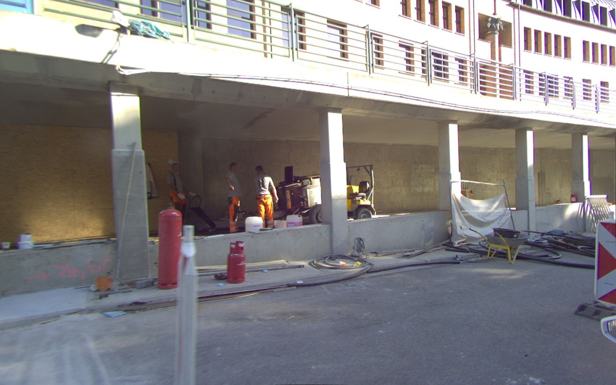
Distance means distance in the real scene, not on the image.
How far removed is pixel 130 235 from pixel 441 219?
7723 millimetres

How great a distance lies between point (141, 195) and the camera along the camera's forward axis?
17.1 ft

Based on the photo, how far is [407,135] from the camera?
508 inches

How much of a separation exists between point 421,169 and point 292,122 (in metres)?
8.62

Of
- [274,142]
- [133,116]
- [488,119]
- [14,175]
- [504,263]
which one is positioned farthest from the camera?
[274,142]

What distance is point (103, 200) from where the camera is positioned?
8310 mm

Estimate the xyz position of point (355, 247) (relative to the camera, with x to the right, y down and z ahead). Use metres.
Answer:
(1.03, 1.15, 7.17)

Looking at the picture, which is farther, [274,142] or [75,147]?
[274,142]

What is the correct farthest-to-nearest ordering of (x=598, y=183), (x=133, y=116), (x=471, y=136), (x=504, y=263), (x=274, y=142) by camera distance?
1. (x=598, y=183)
2. (x=471, y=136)
3. (x=274, y=142)
4. (x=504, y=263)
5. (x=133, y=116)

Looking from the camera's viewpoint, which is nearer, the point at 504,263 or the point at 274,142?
the point at 504,263

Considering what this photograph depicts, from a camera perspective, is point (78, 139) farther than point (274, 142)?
No

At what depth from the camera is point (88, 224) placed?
26.7ft

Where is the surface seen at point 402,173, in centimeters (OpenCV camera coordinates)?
(429, -97, 1477)

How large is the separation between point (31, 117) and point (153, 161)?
2.68 m

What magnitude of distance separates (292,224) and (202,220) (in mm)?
2835

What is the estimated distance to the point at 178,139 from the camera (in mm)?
9934

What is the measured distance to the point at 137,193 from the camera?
5155 mm

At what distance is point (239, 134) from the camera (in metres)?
10.8

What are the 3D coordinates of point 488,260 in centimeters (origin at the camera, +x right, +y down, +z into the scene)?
(401, 142, 709)

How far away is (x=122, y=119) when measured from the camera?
503cm

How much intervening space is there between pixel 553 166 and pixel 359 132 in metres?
17.3

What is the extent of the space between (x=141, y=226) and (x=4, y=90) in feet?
11.0

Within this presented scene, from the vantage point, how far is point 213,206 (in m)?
10.5
